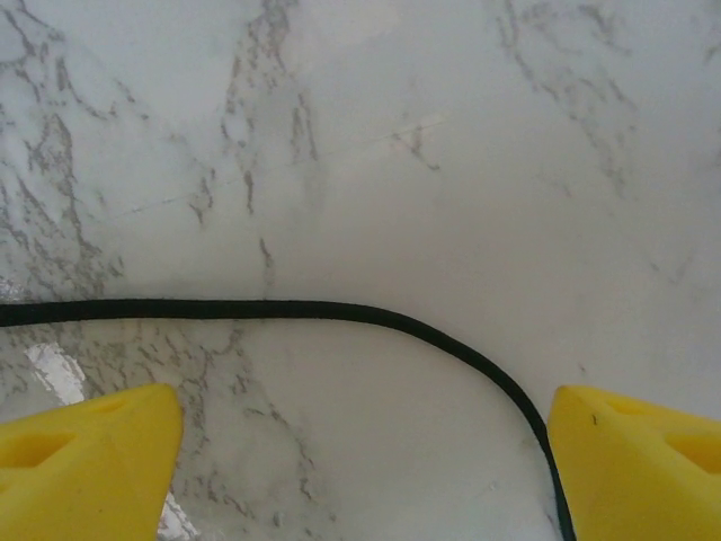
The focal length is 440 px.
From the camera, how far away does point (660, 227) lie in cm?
13.1

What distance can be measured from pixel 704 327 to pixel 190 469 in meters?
0.159

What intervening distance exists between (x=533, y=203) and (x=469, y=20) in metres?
0.049

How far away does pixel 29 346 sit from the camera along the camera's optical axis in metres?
0.094

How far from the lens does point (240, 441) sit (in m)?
0.108

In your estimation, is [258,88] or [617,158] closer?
[258,88]

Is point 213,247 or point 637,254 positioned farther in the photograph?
point 637,254

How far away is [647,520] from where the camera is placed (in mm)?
64

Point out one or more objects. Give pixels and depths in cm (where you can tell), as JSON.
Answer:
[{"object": "lace", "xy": [281, 308]}, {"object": "marble", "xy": [473, 147], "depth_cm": 11.3}]

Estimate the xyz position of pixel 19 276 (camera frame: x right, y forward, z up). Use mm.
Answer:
(-72, 92, -2)

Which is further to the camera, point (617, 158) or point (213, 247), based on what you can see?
point (617, 158)

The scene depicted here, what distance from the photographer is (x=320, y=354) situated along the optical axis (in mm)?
111

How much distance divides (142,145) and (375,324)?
6.8 cm

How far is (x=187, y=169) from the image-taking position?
9.7 centimetres

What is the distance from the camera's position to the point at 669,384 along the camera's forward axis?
0.140 meters

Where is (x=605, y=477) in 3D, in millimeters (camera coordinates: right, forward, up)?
(42, 74, -35)

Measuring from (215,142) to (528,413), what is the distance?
111 millimetres

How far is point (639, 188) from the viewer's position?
0.128 meters
